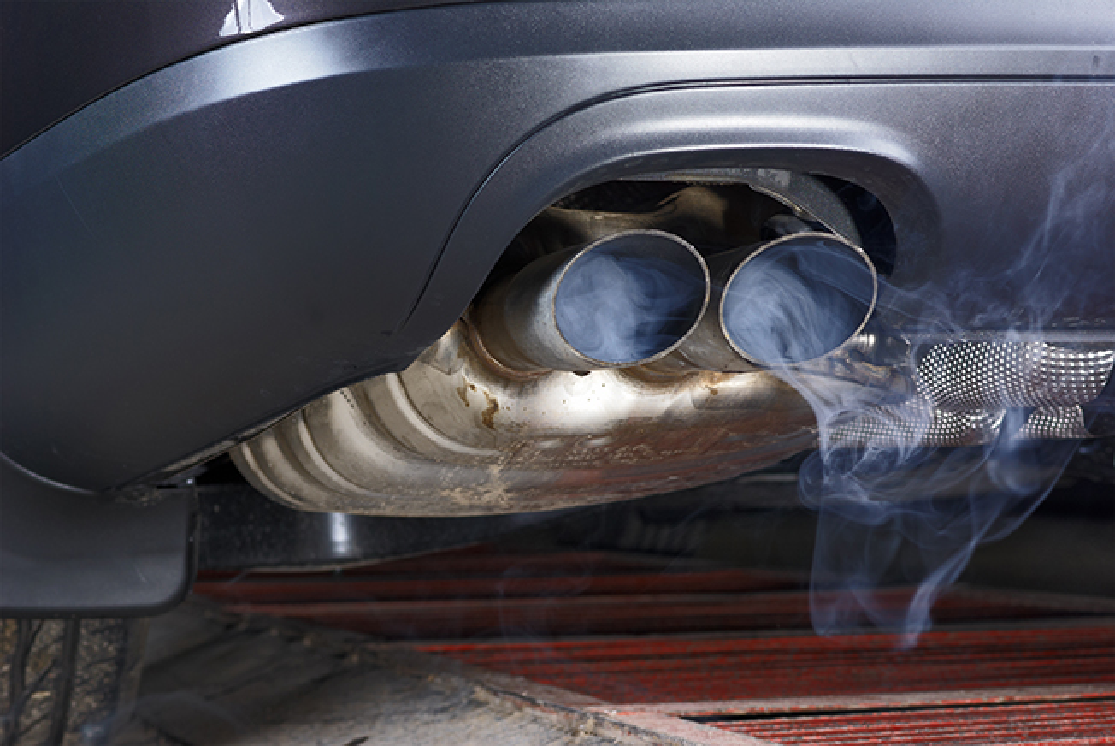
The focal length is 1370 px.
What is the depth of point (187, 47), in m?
0.60
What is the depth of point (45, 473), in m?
0.74
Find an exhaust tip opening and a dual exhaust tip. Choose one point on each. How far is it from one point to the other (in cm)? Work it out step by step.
Exhaust tip opening: at (797, 300), depth ≈ 65.9 cm
Dual exhaust tip: at (679, 303), depth ≈ 64.2 cm
Gap in the image plane ≈ 5.8 cm
Depth gap = 65.9 - 64.2 = 1.7 cm
Total distance = √(gap in the image plane² + depth gap²) = √(5.8² + 1.7²) = 6.0 cm
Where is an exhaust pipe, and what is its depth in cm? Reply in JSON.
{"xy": [595, 305], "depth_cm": 64.7}
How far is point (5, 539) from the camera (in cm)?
74.4
